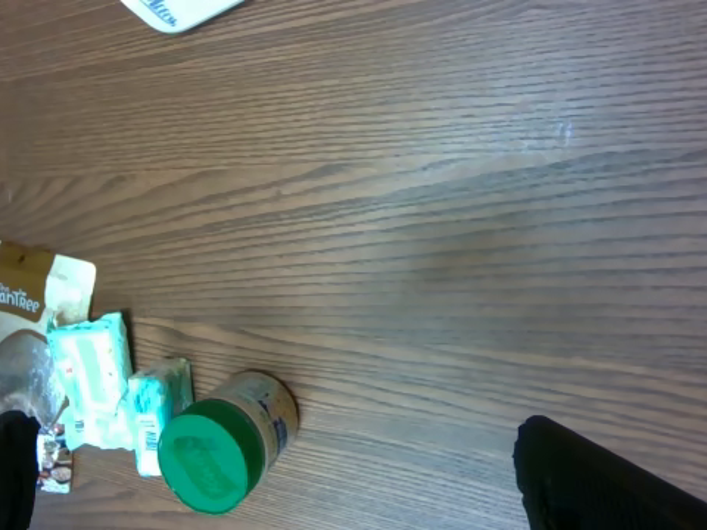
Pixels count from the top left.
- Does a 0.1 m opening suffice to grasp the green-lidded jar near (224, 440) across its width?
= yes
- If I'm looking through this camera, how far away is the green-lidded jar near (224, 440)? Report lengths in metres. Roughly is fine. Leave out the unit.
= 0.28
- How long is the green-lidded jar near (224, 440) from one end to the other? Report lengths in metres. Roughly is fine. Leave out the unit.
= 0.10
